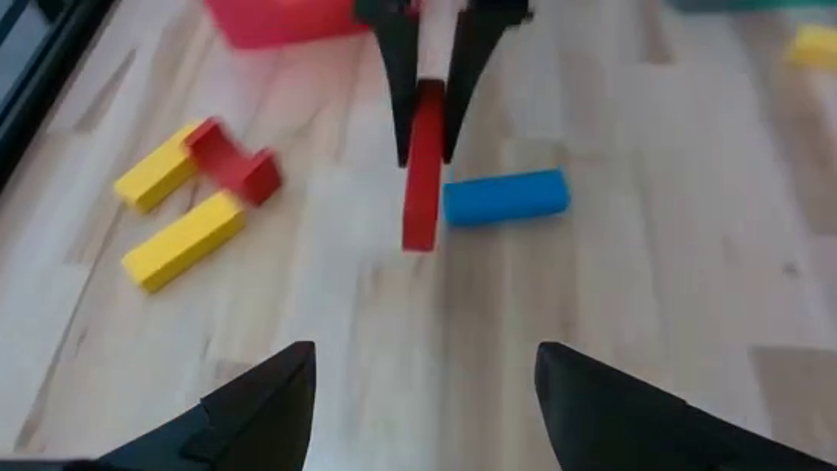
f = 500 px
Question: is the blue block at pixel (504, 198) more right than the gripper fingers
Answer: Yes

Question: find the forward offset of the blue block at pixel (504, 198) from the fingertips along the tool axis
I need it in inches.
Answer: Looks like 8.2 inches.

